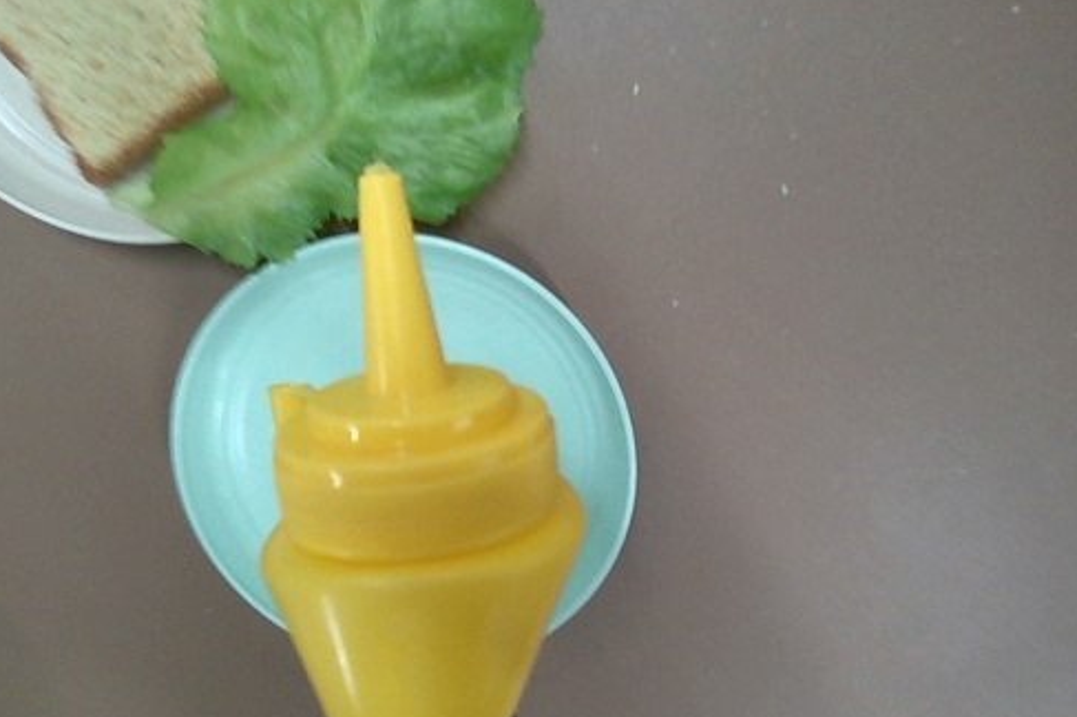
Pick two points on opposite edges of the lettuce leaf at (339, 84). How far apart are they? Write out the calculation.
True size ~ 10.9 cm
Edges: (207, 28), (508, 156)
Apparent size = sqrt((508 - 207)**2 + (156 - 28)**2) = 327 px
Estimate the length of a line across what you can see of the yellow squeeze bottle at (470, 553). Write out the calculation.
True size ~ 4.4 cm
Edges: (283, 617), (583, 515)
Apparent size = sqrt((583 - 283)**2 + (617 - 515)**2) = 317 px
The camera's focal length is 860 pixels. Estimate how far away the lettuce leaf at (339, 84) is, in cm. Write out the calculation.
Distance = focal length * true size / apparent size = 860 * 10.9 / 327 = 28.7 cm
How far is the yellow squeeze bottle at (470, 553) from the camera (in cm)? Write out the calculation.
Distance = focal length * true size / apparent size = 860 * 4.4 / 317 = 11.9 cm
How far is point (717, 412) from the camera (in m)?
0.376
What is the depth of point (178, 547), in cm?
41.4
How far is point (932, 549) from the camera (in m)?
0.393
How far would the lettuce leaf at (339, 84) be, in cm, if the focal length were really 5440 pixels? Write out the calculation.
Distance = focal length * true size / apparent size = 5440 * 10.9 / 327 = 181.3 cm
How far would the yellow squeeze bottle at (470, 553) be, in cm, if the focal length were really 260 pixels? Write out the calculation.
Distance = focal length * true size / apparent size = 260 * 4.4 / 317 = 3.6 cm
